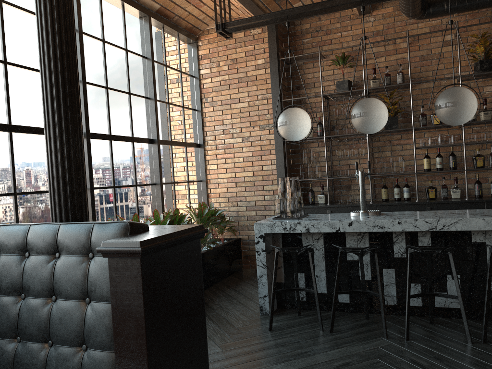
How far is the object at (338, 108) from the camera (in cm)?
596.7
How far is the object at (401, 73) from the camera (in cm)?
557.3
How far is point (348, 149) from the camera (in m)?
5.889
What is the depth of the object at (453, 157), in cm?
538.4
